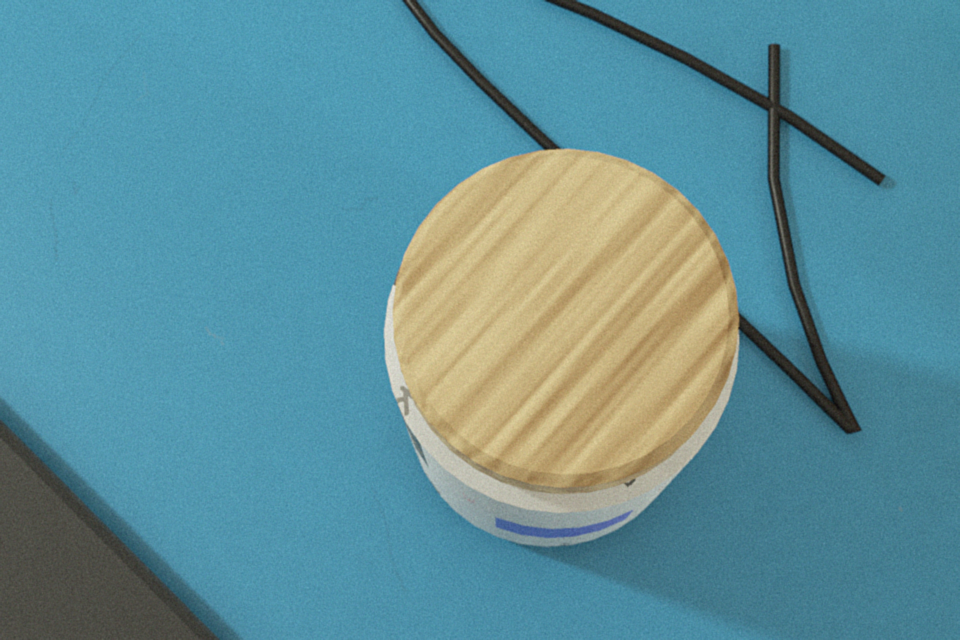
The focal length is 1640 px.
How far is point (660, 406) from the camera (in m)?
0.28
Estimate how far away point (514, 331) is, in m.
0.28
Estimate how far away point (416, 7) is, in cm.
40.9
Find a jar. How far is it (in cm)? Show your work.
Position in the image: (560, 343)
Opposite edges: (429, 213), (682, 466)
Size in pixels = sqrt((682 - 429)^2 + (466 - 213)^2) = 358 px
True size: about 6.5 cm
Depth = focal length * true size / size in pixels = 1640 * 6.5 / 358 = 29.8 cm
